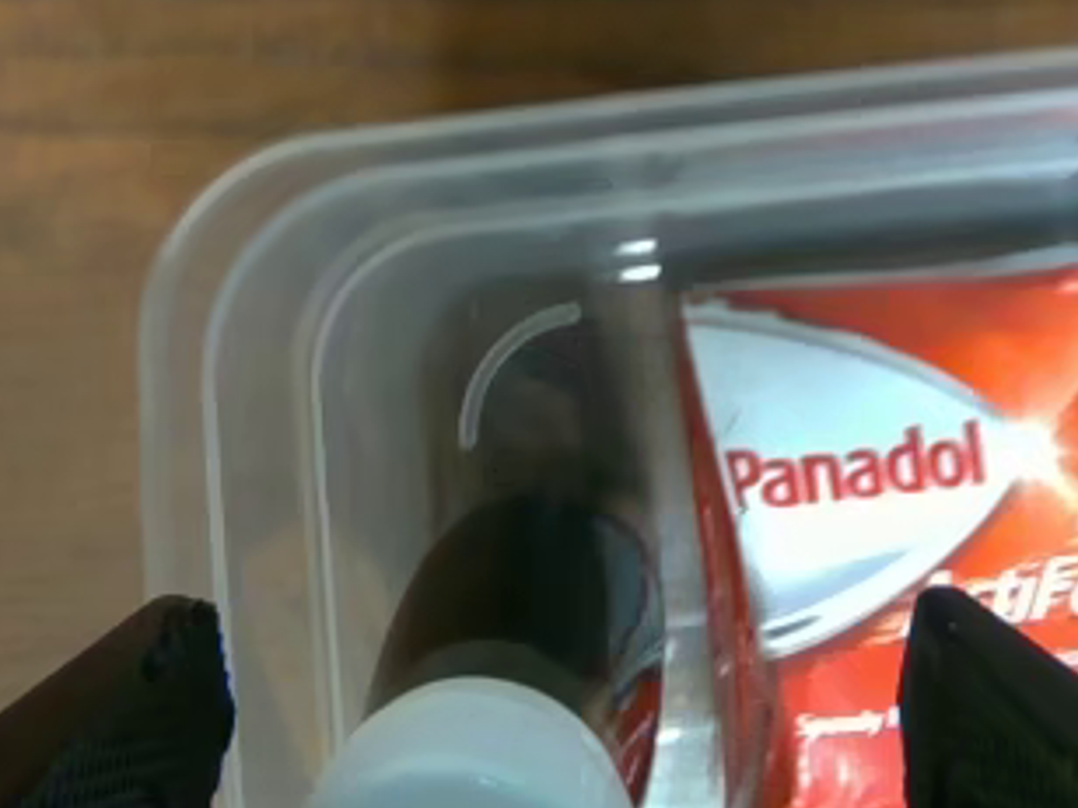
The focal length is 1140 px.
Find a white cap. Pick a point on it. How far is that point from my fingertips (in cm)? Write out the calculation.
Where the fingertips would meet: at (523, 654), depth ≈ 9.5 cm
White cap: at (467, 788), depth ≈ 8.6 cm
Forward = object depth - fingertip depth = 8.6 - 9.5 = -0.9 cm
Right of the fingertips ≈ -0.4 cm
Down from the fingertips ≈ 0.7 cm
Total distance = √(forward² + right² + down²) = √((-0.9)² + (-0.4)² + 0.7²) = 1.2 cm
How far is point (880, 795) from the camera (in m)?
0.083
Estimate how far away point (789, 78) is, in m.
0.206
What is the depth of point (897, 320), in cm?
16.2
